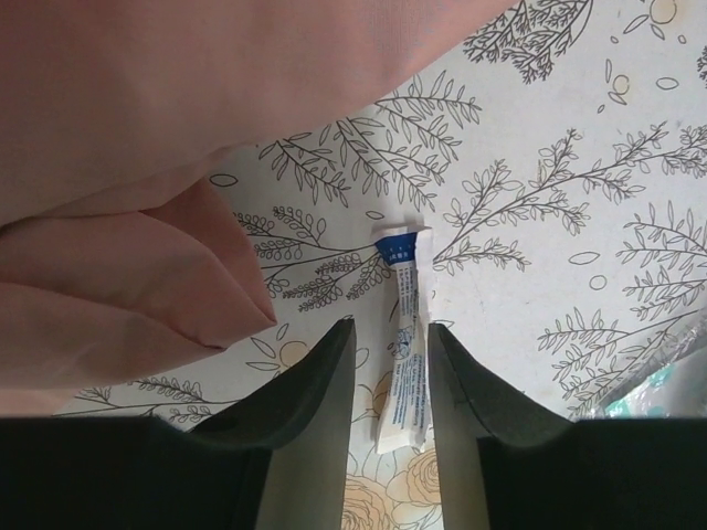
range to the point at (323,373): 9.9 centimetres.
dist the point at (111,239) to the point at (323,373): 5.4 centimetres.
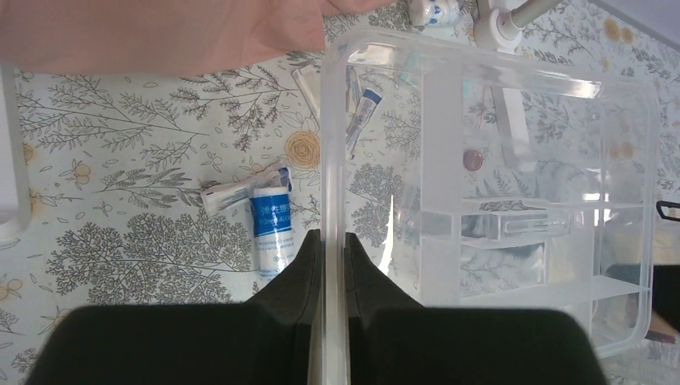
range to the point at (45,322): 26.4 centimetres.
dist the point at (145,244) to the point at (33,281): 8.0 centimetres.
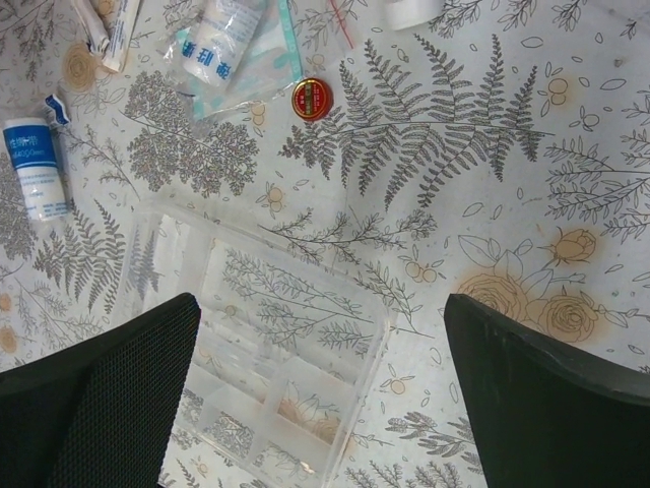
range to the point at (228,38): 27.0 centimetres.
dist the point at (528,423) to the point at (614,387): 2.5 centimetres.
